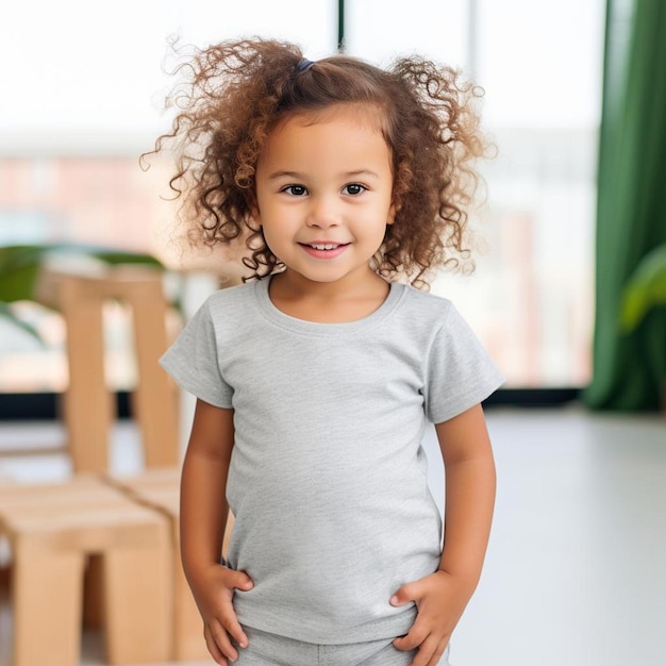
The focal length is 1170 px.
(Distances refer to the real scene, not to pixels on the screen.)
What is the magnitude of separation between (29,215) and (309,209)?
3.85m

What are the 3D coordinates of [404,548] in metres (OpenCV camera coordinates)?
(0.06, 0.18, 0.97)

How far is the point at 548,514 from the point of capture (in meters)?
2.93

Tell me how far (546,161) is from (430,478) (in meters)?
1.89

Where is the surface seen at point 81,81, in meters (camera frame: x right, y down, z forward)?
(-0.95, -0.95, 4.42)

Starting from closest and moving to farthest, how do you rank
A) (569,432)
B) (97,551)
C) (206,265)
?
(97,551) < (206,265) < (569,432)

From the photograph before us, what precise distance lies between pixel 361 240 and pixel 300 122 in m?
0.11

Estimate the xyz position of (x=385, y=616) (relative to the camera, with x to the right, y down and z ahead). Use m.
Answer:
(0.04, 0.23, 0.96)

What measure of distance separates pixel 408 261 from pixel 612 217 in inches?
139

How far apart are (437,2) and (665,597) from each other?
283 centimetres

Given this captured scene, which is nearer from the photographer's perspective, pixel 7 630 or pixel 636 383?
pixel 7 630

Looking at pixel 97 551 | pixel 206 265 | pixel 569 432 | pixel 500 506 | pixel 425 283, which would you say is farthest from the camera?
pixel 569 432

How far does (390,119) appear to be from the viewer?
100 centimetres

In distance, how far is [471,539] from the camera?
3.26 feet

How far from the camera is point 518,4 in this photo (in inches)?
179

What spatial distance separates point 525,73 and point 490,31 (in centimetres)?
21

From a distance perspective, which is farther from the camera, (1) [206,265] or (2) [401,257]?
(1) [206,265]

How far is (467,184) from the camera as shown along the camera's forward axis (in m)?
1.10

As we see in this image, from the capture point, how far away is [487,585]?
7.70ft

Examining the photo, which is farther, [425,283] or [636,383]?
[636,383]

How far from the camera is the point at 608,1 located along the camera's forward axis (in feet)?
14.3

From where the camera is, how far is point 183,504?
1.04m

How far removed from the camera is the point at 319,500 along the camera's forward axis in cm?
95
